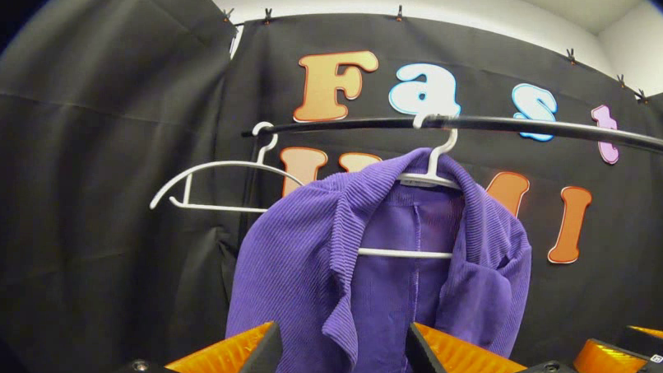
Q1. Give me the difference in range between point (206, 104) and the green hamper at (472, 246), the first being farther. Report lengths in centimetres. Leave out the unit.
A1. no green hamper visible

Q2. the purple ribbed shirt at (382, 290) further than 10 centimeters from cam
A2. yep

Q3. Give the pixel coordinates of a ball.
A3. ball not found

